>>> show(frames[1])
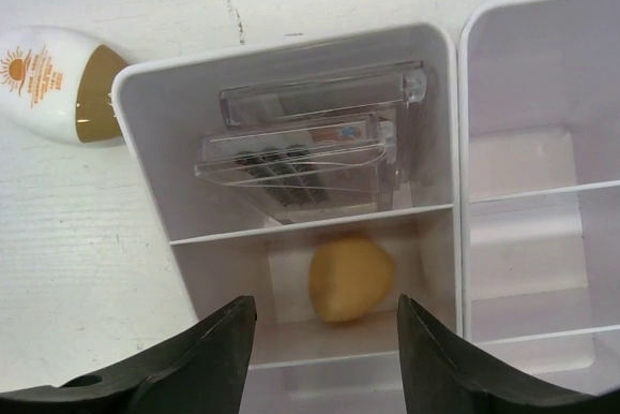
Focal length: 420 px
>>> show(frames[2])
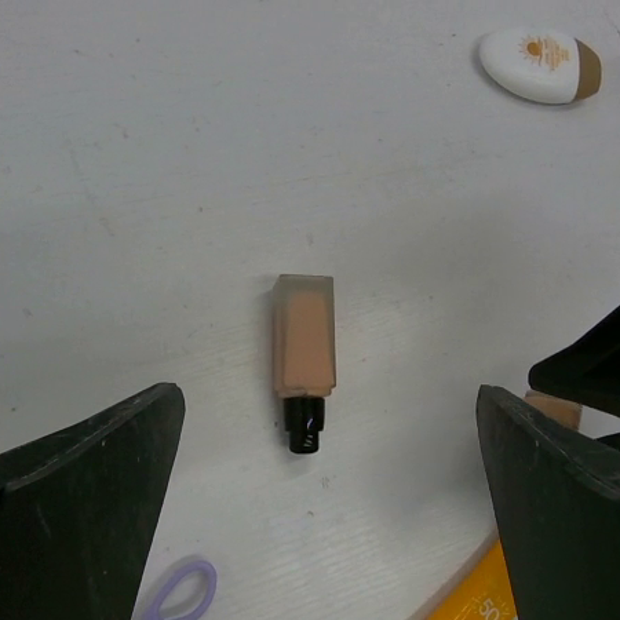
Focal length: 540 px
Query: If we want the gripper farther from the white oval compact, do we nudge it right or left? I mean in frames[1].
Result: right
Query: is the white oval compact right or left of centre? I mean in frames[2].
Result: right
